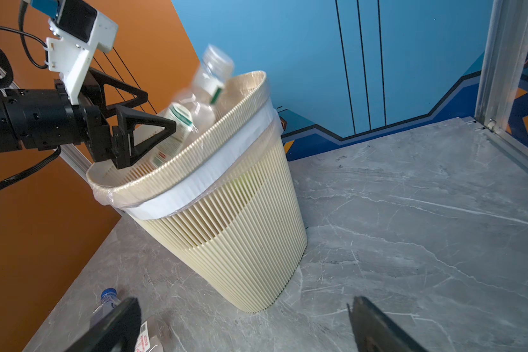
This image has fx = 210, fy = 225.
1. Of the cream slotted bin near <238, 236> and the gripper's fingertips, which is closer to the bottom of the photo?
The gripper's fingertips
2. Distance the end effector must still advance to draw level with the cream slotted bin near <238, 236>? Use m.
0.151m
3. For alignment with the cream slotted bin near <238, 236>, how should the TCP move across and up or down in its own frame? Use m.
0.006m left / 0.087m down
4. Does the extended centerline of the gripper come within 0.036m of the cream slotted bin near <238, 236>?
No
